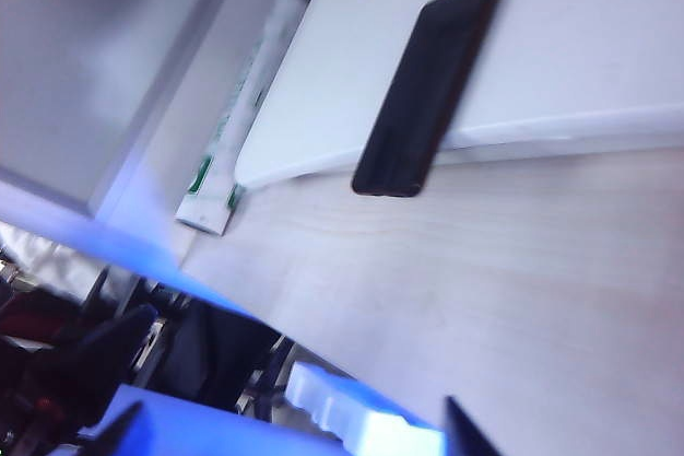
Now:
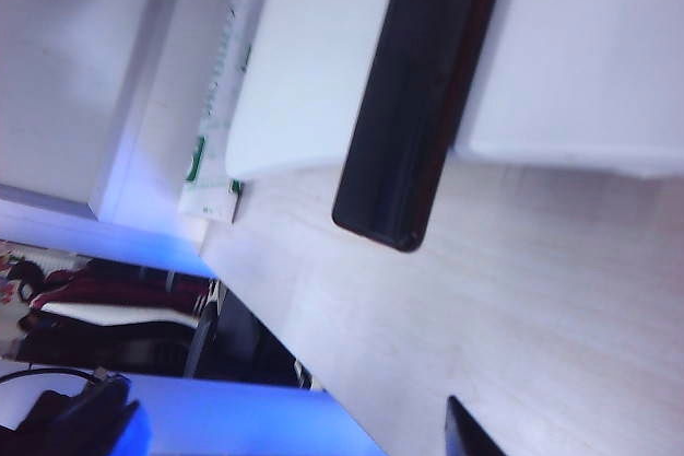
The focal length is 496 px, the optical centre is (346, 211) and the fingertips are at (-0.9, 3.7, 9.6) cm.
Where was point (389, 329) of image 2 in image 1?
[374, 292]
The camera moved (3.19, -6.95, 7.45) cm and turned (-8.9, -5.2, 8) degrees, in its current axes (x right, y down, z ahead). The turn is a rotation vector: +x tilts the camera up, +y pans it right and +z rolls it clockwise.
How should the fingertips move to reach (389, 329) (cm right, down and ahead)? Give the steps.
Same point in image 1: (374, 292)
Lens distortion: small
Without the rotation = (374, 292) rotated by (8.9, 5.2, -8) degrees = (424, 207)
Parallax in y = 207 - 329 = -122 px
Pixels from centre = 207 - 211 = -4 px
Depth = (focal length · move down - pixels from centre · move ahead) / parallax = (496 · (-6.95) - (-4) · 7.45) / (-122) = (-3447.2 - (-29.8)) / (-122) = -3417.4 / (-122) = 28.0 cm
Right of the camera = (x - centre x) · depth / focal length = (389 - 346) · 28.0 / 496 = 2.4 cm
Down from the camera = (y - centre y) · depth / focal length = (329 - 211) · 28.0 / 496 = 6.7 cm
Offset = (right, down, depth) - fingertips = (2.4, 6.7, 28.0) - (-0.9, 3.7, 9.6) = (3.3, 3.0, 18.4) cm
Between the fingers? no
